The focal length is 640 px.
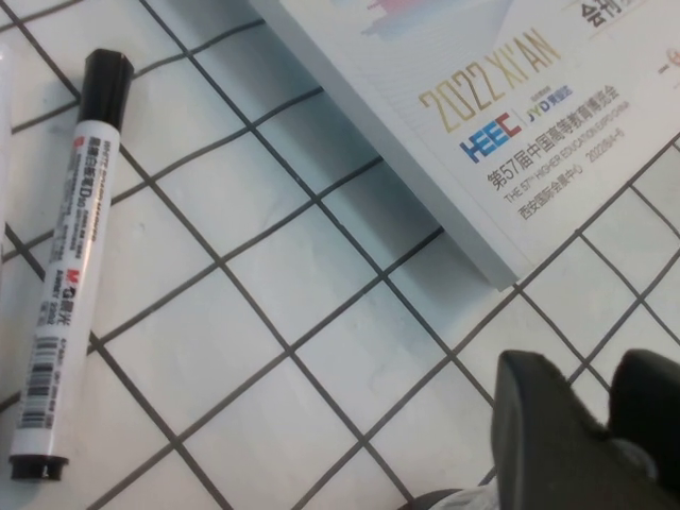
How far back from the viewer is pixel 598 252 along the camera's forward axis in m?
0.283

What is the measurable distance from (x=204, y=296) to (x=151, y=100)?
80mm

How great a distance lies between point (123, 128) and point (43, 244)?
5.3cm

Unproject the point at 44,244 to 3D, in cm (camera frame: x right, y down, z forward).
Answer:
(-9.2, -0.6, 20.6)

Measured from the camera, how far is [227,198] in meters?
0.235

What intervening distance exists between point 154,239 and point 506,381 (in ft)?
0.495

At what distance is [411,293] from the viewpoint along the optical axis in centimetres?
24.3

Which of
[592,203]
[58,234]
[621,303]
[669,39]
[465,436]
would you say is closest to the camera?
[58,234]

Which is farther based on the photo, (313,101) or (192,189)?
(313,101)

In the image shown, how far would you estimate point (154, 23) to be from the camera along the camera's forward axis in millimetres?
256

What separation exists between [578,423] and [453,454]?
14.8 centimetres

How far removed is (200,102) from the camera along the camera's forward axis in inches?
9.77

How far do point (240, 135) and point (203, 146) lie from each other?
16 mm

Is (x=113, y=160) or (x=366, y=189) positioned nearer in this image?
(x=113, y=160)

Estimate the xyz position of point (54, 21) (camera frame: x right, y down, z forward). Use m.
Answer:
(-0.104, -0.090, 0.242)

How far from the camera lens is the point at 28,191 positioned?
0.212 metres

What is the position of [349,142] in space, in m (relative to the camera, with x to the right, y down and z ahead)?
(0.007, -0.050, 0.263)

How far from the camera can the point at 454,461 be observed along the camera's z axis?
22.2 centimetres

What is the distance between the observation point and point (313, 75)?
0.815 ft

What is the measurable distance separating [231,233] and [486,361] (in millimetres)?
106

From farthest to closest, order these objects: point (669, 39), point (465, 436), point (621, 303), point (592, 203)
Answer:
1. point (669, 39)
2. point (621, 303)
3. point (592, 203)
4. point (465, 436)

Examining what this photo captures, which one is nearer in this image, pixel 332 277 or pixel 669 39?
pixel 332 277

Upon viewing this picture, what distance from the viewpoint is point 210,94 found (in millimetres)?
251
